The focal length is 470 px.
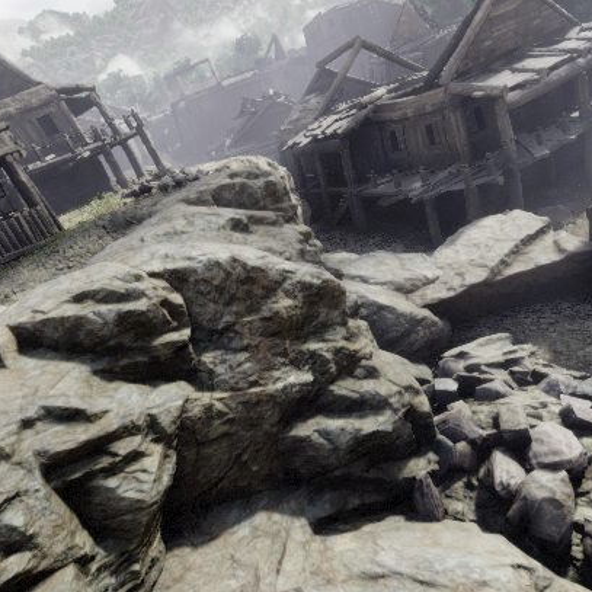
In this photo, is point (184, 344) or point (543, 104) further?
point (543, 104)

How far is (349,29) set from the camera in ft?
208

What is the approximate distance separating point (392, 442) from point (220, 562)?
3.83m

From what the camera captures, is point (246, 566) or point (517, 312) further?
point (517, 312)

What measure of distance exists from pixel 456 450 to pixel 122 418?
6.38 metres

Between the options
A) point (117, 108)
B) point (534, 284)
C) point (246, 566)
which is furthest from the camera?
point (117, 108)

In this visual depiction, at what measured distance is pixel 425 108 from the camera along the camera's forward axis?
20837mm

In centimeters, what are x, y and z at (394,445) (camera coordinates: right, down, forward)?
(190, 294, 894)

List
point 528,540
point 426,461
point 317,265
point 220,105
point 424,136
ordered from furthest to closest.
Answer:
1. point 220,105
2. point 424,136
3. point 317,265
4. point 426,461
5. point 528,540

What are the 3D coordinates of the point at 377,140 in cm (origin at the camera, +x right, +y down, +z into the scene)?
(391, -751, 2399)

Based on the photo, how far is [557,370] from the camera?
11.5 m

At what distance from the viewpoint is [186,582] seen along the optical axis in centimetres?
653

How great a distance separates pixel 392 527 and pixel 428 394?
3.85 meters

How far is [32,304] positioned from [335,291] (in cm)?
550

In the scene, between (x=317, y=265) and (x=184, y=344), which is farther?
(x=317, y=265)

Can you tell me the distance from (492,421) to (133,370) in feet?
23.9

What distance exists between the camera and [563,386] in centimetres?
1048

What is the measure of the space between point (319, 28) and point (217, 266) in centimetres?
6320

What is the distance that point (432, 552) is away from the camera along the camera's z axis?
724 cm

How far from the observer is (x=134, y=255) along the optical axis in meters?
9.04

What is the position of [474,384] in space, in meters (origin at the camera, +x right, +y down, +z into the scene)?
(4.22, 2.16, 11.22)

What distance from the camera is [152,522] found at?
620 centimetres

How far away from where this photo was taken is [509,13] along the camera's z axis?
2093 cm
